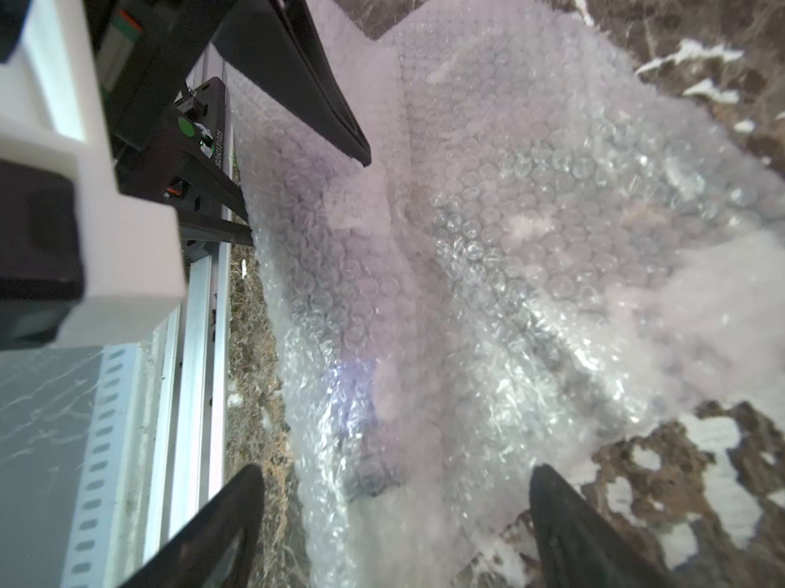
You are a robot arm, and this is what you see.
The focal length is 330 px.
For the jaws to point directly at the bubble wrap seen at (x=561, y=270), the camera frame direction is up.
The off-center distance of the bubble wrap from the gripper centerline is 3.2 inches right.
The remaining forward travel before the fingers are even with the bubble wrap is 3.4 inches.
